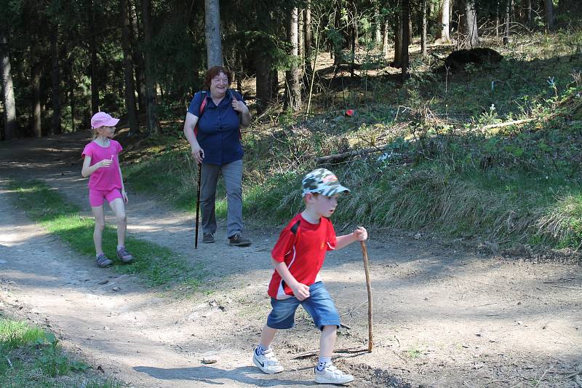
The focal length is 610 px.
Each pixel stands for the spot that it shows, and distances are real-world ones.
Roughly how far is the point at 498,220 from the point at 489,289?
153 centimetres

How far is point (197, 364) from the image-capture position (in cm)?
523

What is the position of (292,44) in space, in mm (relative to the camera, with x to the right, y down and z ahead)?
(29, -3998, 16281)

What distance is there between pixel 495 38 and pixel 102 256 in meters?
16.1

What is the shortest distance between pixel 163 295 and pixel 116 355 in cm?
207

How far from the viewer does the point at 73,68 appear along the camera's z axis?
39750 mm

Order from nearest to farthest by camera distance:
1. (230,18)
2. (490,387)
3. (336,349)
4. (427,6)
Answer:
1. (490,387)
2. (336,349)
3. (230,18)
4. (427,6)

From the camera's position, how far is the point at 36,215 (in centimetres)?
1301

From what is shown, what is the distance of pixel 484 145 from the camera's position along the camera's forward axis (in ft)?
31.6

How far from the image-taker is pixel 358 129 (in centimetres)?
1278

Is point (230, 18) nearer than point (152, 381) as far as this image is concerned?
No

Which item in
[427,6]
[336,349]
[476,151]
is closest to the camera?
[336,349]

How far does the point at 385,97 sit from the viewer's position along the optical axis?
15867 mm

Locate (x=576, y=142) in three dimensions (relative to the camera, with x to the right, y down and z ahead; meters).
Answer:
(4.58, -0.83, 9.73)

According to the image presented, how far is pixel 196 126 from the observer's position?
8281 mm

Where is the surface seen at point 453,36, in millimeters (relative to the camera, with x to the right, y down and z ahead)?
(6638, -6415, 24797)

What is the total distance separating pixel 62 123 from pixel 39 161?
26.0m

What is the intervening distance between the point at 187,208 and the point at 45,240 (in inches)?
110

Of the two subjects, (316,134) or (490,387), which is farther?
(316,134)

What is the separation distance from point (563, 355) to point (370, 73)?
16.8 m

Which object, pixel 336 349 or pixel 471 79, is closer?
pixel 336 349

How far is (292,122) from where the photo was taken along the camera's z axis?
1445 cm

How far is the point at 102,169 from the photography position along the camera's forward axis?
8.14 m
